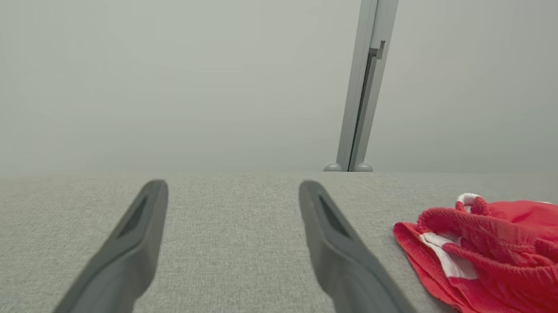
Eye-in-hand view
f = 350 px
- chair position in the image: no chair in view
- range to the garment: 22.2 cm
